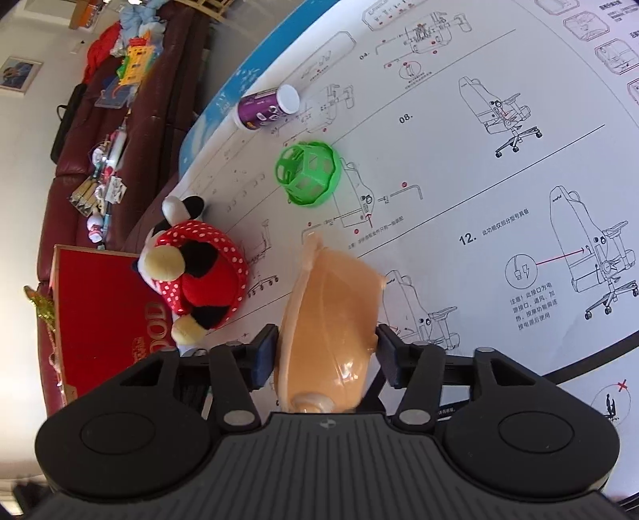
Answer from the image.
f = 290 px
Operator: am i right that the spot at 233,304 is further from camera than the spot at 198,83
Robot: No.
Operator: Which sits further from the lens, the spot at 151,178 or the spot at 98,300? Use a full sentence.
Robot: As for the spot at 98,300 and the spot at 151,178, the farther away is the spot at 151,178.
Operator: Find the distance between the spot at 362,222 and the spot at 198,83. Use inches. Use a full sentence.
Robot: Measured in 3D, the distance from the spot at 362,222 to the spot at 198,83 is 80.0 inches.
Operator: Of the spot at 276,56 and the spot at 500,181, which has the smaller depth? Use a full sentence.
Robot: Of the spot at 276,56 and the spot at 500,181, the lower depth value goes to the spot at 500,181.
Operator: depth of the spot at 362,222
Use inches. Use a full sentence.
Robot: The spot at 362,222 is at a depth of 9.2 inches.
